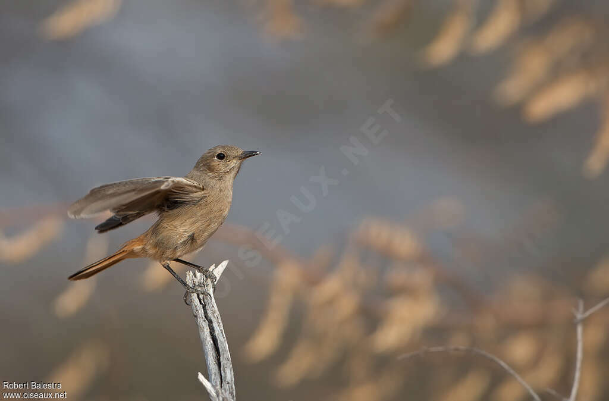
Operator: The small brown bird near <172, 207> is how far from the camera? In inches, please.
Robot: 21.4 inches
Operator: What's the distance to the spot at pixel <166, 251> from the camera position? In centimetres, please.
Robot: 54.5 centimetres
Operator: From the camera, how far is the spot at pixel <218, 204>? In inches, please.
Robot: 21.4 inches
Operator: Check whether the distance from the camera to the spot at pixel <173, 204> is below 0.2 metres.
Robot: no
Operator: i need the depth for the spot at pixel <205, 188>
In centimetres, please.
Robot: 54.6 centimetres
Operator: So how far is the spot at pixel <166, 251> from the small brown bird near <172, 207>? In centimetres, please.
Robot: 2.8 centimetres
